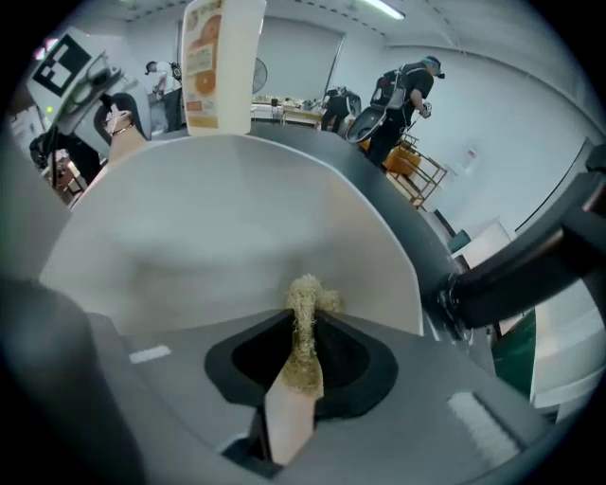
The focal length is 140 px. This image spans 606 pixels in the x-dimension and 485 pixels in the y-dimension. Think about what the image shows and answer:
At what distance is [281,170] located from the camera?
0.143m

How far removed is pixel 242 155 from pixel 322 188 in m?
0.094

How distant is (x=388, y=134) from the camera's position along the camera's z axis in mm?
1052

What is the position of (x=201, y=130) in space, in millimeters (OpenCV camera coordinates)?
(-161, -170, 159)

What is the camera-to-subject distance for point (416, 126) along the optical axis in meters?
1.743

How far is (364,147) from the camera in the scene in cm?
243.2

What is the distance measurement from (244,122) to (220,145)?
0.327ft

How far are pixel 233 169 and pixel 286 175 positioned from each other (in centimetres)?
6.0

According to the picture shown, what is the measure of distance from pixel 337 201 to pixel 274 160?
8.1 centimetres

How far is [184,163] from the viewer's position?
118mm

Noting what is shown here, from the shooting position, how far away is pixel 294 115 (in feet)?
7.906

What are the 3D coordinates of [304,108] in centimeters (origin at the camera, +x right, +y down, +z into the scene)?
(-1.3, -315.4, 270.1)

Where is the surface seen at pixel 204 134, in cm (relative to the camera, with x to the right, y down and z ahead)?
(-15.8, -16.4, 16.5)

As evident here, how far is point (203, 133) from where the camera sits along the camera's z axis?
0.533 ft

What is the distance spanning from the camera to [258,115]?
254.5 cm

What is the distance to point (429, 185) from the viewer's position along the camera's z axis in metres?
1.472
